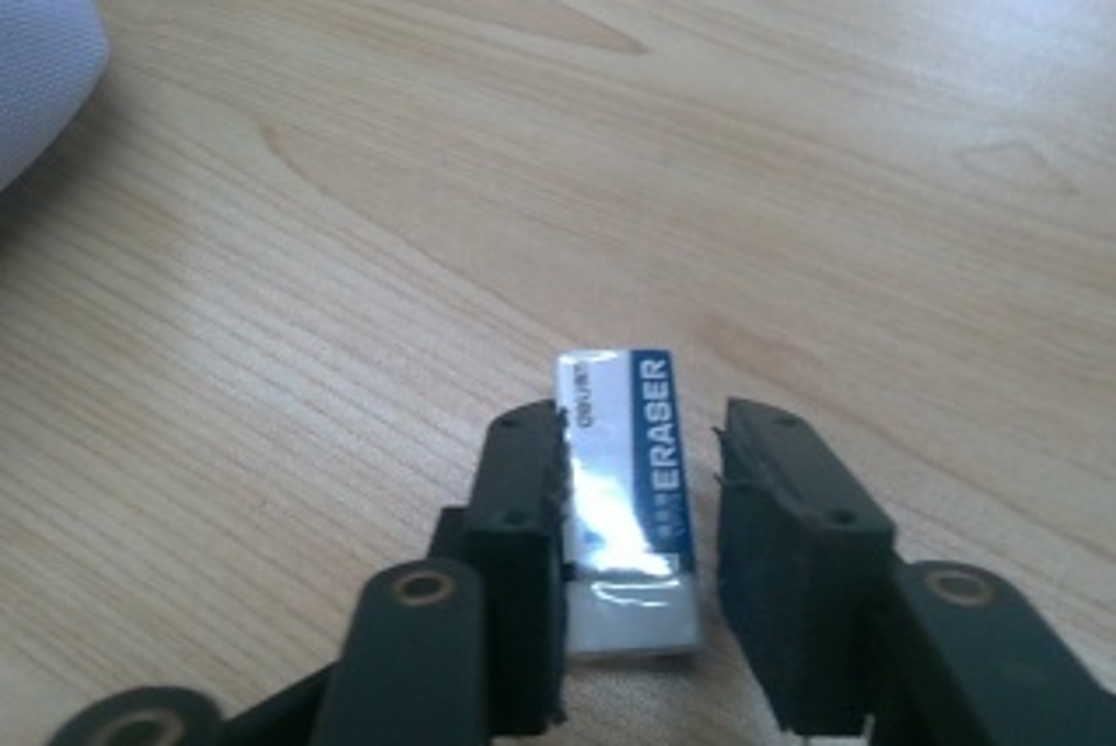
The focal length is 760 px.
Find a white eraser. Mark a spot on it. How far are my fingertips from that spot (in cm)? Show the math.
Where the fingertips would meet: at (635, 477), depth ≈ 11.2 cm
White eraser: at (627, 523), depth ≈ 8.8 cm
Forward = object depth - fingertip depth = 8.8 - 11.2 = -2.4 cm
Right of the fingertips ≈ -0.3 cm
Down from the fingertips ≈ 0.4 cm
Distance = √(forward² + right² + down²) = √((-2.4)² + (-0.3)² + 0.4²) = 2.5 cm
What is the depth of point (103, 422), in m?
0.120
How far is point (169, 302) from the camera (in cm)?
12.9
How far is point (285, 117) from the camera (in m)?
0.144
